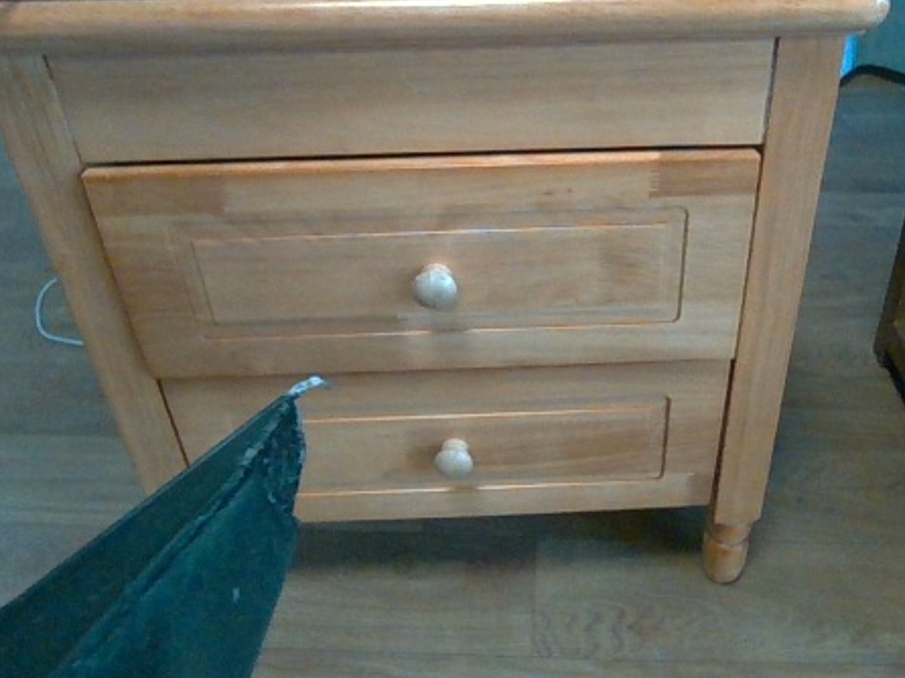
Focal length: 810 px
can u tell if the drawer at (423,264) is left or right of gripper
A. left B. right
A
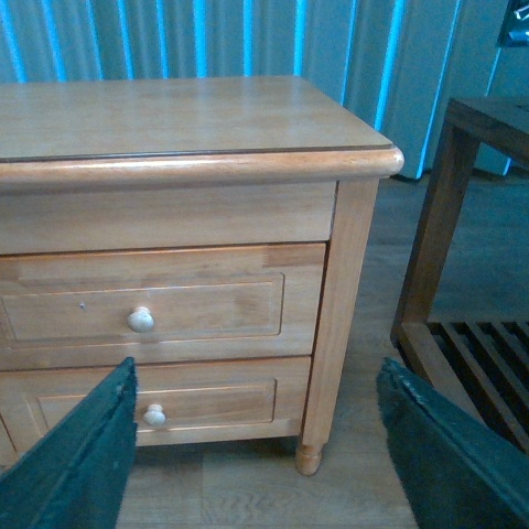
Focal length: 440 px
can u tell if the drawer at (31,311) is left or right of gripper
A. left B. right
A
